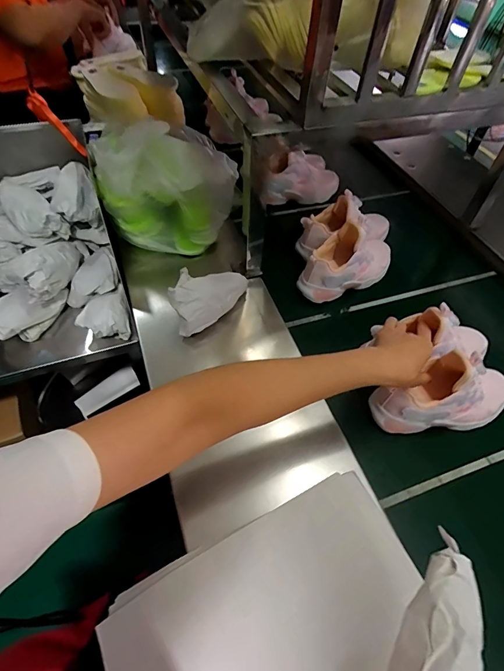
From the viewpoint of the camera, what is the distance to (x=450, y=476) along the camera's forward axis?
0.50 meters

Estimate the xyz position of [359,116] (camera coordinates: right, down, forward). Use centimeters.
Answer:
(15.1, -30.9, 51.4)

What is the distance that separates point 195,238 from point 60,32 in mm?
956

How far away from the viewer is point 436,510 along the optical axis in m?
0.72

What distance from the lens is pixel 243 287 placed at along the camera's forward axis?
63.8cm

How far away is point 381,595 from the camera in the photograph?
342 millimetres

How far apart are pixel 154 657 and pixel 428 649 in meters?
0.23

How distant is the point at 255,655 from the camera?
1.056 ft

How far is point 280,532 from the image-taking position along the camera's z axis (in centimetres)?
37.5

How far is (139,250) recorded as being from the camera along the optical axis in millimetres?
732

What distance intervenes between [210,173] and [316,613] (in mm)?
639

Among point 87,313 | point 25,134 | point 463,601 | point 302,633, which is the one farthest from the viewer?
point 25,134

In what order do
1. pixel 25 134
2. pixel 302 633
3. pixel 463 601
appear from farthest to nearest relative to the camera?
pixel 25 134, pixel 302 633, pixel 463 601

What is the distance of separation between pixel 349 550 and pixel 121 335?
469 millimetres

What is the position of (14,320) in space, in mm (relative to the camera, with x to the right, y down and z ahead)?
(-392, -26, 603)

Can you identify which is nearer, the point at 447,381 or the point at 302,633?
the point at 302,633

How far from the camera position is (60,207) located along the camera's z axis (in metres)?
0.67

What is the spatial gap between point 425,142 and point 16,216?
109.2cm

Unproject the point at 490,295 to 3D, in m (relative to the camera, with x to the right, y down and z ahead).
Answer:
(0.501, -0.085, 0.765)

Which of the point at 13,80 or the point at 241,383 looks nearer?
the point at 241,383

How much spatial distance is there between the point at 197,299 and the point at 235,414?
9.95 inches

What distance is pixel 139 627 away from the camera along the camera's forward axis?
0.33 metres

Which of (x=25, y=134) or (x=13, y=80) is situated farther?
(x=13, y=80)
